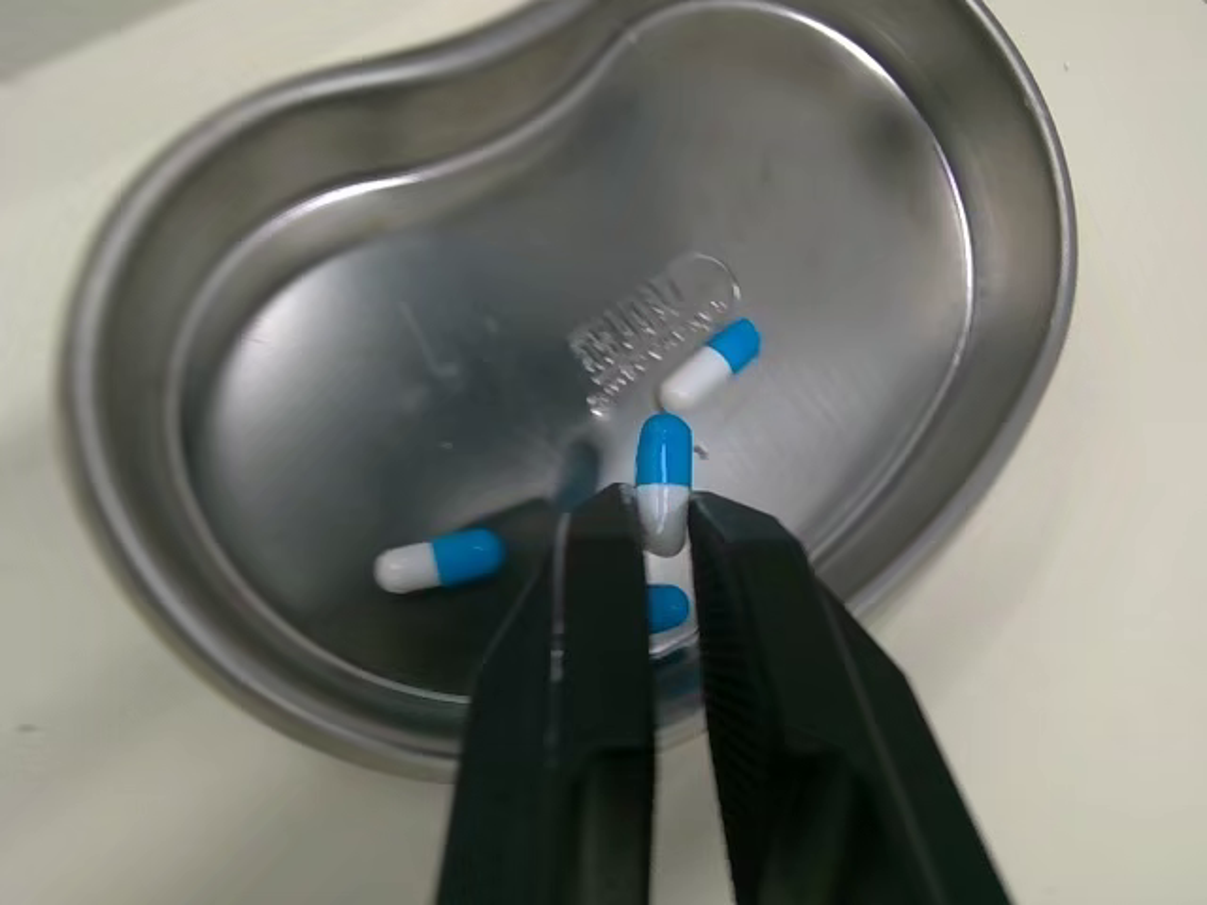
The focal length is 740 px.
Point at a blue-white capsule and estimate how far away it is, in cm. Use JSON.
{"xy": [459, 557], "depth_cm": 11.5}
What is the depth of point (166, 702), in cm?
10.4
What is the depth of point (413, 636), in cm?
11.4
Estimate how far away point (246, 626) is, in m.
0.102
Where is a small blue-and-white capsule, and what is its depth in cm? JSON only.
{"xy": [664, 447], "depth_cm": 11.0}
